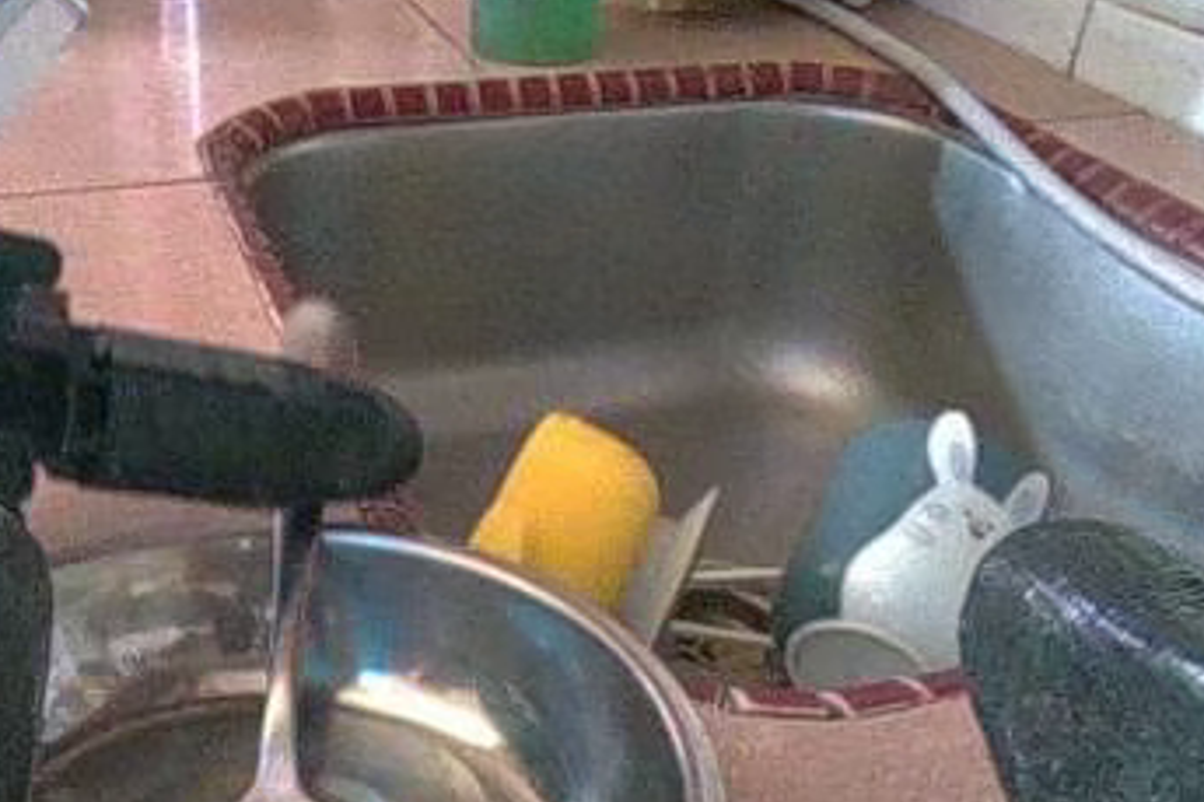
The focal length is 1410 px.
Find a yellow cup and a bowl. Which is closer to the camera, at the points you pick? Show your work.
Yellow cup: at (575, 506), depth ≈ 46.1 cm
Bowl: at (488, 726), depth ≈ 26.0 cm
Comparison: 26.0 < 46.1
Closer to the camera: bowl
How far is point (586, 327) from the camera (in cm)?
67.8
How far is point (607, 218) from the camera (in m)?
0.656
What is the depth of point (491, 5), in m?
0.646
